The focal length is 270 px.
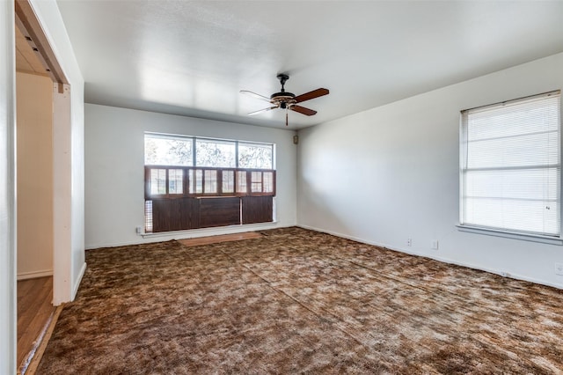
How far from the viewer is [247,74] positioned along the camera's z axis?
3.46 m

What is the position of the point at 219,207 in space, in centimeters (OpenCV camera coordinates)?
(-141, 45, 607)

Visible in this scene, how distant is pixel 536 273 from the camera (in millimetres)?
3148

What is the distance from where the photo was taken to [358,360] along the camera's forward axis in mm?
1806

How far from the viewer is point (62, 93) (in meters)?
2.61

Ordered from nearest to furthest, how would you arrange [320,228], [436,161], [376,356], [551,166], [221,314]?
[376,356] < [221,314] < [551,166] < [436,161] < [320,228]

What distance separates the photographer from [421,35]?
257 cm

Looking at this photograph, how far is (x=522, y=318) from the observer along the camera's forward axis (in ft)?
7.71

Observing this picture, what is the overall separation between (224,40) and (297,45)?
73 cm

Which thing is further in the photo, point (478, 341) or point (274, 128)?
point (274, 128)

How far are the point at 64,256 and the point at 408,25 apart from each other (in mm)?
3897

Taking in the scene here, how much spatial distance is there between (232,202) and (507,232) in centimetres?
492

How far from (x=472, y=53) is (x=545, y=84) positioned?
3.28ft

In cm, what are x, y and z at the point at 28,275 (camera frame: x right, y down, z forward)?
(-319, 112, 338)

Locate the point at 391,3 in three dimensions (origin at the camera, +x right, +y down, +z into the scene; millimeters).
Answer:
(861, -1448, 2104)

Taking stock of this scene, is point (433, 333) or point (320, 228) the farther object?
point (320, 228)

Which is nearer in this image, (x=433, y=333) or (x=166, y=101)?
(x=433, y=333)

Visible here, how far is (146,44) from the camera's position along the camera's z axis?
2.74 meters

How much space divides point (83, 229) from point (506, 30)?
5.32 meters

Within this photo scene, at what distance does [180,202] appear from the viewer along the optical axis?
18.4ft

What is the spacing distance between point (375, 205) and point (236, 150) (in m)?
3.34

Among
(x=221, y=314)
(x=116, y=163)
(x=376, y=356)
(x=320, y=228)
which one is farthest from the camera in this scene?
(x=320, y=228)

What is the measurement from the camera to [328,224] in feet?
20.4
